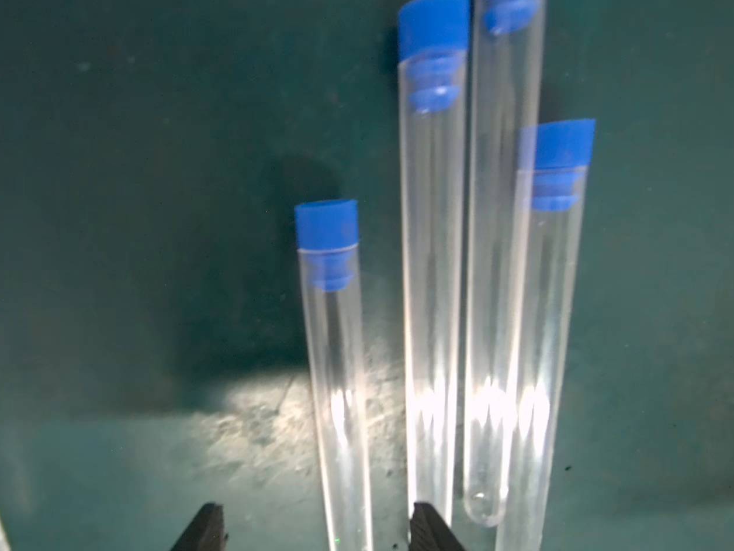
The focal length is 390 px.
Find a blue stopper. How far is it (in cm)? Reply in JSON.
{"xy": [328, 240], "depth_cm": 9.8}
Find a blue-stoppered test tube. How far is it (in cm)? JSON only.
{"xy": [506, 50], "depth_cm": 9.6}
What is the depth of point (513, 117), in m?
0.10
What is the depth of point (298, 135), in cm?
9.6
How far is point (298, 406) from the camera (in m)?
0.12
